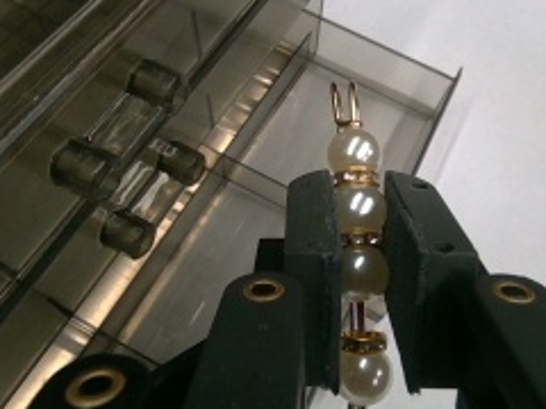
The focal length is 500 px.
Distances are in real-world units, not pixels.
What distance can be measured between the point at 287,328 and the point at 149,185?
0.290 ft

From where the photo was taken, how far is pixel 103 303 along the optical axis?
17.2 centimetres

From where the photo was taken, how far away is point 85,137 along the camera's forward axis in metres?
0.106

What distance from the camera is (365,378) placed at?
8.5 cm

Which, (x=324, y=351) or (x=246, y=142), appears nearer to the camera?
(x=324, y=351)

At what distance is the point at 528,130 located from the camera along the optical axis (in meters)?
0.216

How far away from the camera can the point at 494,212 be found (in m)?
0.198

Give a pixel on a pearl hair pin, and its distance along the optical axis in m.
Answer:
(356,251), 0.091 m

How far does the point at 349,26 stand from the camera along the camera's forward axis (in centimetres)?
24.3

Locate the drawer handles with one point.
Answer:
(119, 151)

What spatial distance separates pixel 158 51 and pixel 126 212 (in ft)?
0.143

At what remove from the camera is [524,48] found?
239 mm

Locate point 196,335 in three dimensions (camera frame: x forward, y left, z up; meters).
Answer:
(0.174, 0.026, -0.045)

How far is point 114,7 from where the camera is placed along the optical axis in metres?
0.105

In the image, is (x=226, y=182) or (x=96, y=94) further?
(x=226, y=182)

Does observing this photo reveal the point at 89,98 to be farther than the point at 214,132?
No

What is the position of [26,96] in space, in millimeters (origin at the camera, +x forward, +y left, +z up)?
(92, 45, 20)

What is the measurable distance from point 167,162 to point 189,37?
35mm

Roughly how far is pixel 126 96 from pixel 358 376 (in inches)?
3.01
